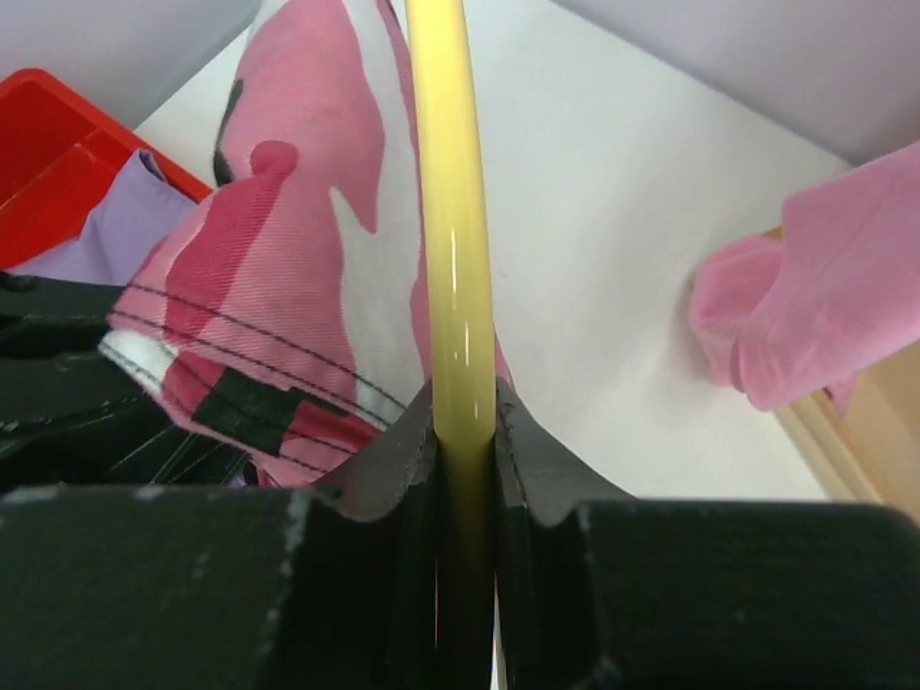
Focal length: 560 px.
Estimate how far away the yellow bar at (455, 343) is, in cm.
10.8
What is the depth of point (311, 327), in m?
0.136
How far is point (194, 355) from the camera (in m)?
0.126
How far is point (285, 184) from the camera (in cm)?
13.6
